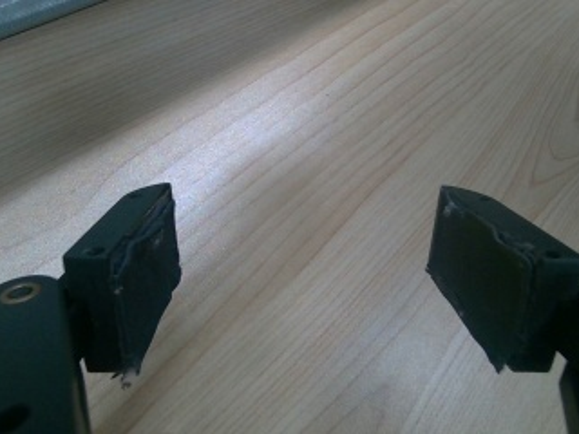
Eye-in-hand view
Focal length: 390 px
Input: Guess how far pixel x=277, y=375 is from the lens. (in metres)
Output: 0.138 metres
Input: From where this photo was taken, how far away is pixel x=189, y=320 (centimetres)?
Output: 13.5 centimetres
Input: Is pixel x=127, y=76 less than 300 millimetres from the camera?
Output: yes
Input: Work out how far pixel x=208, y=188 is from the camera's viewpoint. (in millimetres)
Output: 155 millimetres
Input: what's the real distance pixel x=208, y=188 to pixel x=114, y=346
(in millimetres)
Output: 89 millimetres
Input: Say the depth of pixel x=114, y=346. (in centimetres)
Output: 7.3 centimetres
